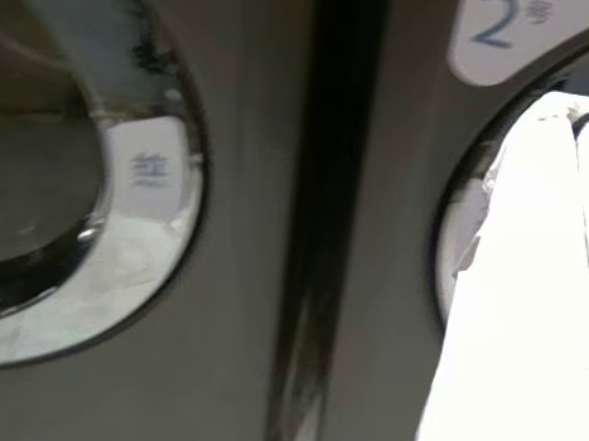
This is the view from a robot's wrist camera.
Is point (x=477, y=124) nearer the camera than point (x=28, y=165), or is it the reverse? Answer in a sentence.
Point (x=477, y=124) is closer.
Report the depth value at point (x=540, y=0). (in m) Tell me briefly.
0.510 m, roughly.
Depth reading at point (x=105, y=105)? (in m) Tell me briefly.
Around 0.634 m.
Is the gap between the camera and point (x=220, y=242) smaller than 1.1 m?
Yep.
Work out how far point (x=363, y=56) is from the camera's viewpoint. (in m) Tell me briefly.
Estimated at 0.634 m.
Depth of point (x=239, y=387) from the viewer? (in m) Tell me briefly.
Looks like 0.872 m.
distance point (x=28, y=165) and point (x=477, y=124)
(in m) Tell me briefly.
About 0.345 m, straight-line.
